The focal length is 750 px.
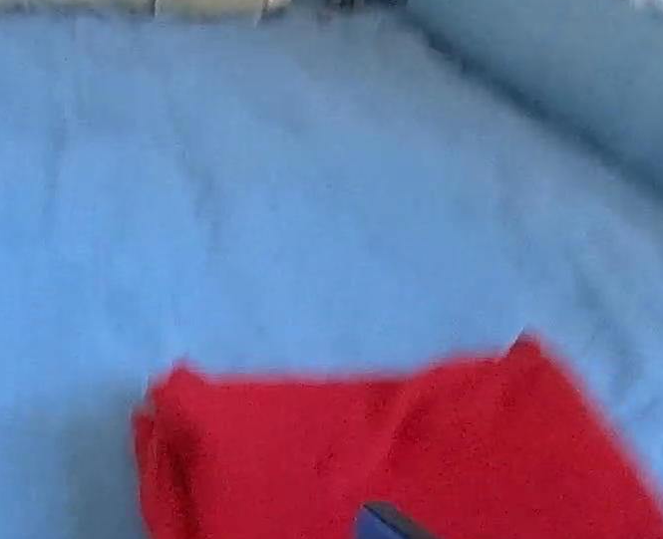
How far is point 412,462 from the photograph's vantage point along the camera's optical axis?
0.983ft

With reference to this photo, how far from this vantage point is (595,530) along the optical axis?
275mm

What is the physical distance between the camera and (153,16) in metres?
1.119

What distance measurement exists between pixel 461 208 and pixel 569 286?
12.2 centimetres

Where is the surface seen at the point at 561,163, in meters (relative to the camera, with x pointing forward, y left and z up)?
(0.763, -0.248, 0.114)

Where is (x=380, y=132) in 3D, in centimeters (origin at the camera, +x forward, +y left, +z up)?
(74.5, -5.2, 13.8)

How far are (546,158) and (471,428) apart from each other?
0.517 metres

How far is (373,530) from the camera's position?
0.134 m

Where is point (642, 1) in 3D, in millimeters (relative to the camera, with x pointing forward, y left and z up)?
(912, -438, 367)

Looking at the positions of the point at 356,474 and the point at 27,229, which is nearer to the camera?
the point at 356,474

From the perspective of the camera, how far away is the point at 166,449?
273mm

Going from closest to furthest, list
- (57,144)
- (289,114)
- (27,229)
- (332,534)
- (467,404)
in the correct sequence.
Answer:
(332,534) → (467,404) → (27,229) → (57,144) → (289,114)

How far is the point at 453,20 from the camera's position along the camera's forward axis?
1075 millimetres

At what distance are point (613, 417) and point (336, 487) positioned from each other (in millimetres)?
198

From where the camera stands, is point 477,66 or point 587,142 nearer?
point 587,142

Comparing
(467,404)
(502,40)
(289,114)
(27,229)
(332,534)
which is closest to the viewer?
(332,534)

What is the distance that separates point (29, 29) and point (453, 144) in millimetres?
612

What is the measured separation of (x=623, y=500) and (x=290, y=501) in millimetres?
145

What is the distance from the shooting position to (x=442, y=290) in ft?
1.583

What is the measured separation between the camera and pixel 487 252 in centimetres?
54.5

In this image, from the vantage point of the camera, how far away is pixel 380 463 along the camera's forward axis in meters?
0.290

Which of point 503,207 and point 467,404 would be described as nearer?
point 467,404

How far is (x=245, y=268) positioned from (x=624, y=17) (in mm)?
622
